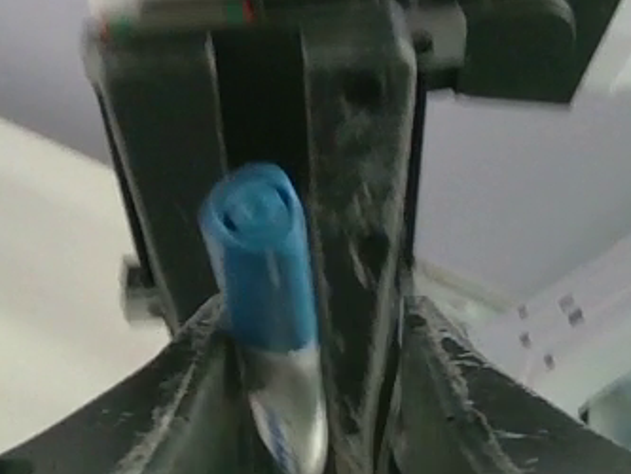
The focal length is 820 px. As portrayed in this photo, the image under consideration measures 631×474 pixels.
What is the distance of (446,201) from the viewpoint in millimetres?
765

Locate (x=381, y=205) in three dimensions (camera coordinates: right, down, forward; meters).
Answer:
(0.013, -0.006, 0.165)

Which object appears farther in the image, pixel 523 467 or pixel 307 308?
pixel 307 308

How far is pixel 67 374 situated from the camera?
1.723ft

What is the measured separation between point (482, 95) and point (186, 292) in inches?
5.08

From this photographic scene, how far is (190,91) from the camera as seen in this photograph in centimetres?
15.5

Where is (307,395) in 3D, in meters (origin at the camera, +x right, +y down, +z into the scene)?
(-0.001, 0.026, 0.137)

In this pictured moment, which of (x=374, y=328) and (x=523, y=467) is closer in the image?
(x=523, y=467)

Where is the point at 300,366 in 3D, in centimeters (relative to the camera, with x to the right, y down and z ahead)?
(-0.2, 2.0, 12.8)

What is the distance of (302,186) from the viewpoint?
16.7cm

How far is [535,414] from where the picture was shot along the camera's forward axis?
3.57 inches

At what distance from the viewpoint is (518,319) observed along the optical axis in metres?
0.45

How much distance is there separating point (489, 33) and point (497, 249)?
22.45 inches

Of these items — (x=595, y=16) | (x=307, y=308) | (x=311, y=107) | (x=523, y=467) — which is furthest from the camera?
(x=595, y=16)

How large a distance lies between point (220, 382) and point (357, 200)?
0.189ft

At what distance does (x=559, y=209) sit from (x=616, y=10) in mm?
521

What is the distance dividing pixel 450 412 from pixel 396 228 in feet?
0.25

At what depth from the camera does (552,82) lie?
0.26 metres

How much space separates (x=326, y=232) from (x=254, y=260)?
0.206 ft

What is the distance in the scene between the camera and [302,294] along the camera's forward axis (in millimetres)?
115

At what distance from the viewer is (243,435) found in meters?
0.15

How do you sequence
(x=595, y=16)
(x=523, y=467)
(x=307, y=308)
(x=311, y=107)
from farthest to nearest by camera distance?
(x=595, y=16), (x=311, y=107), (x=307, y=308), (x=523, y=467)
